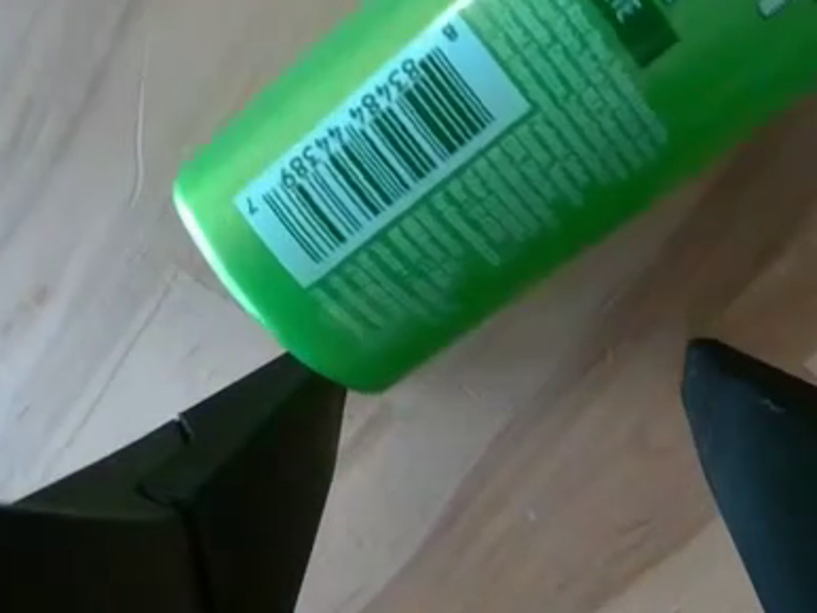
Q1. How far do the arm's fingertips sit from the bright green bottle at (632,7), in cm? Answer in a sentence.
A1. The gap from the gripper tips to the bright green bottle at (632,7) is around 6.4 cm.

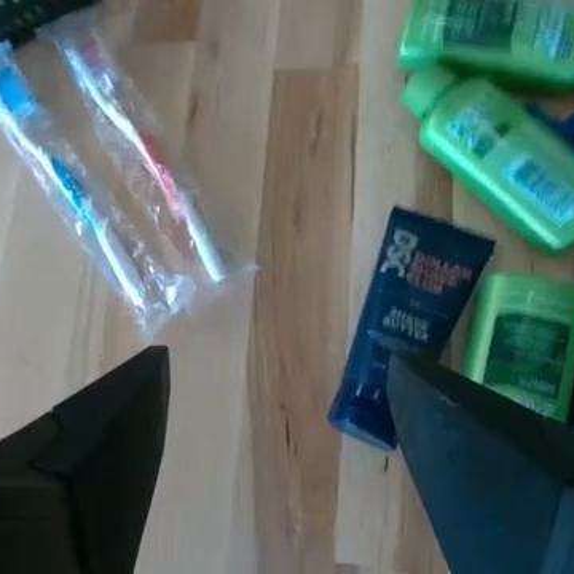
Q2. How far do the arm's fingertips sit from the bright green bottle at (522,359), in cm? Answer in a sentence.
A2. The gap from the gripper tips to the bright green bottle at (522,359) is around 12.5 cm.

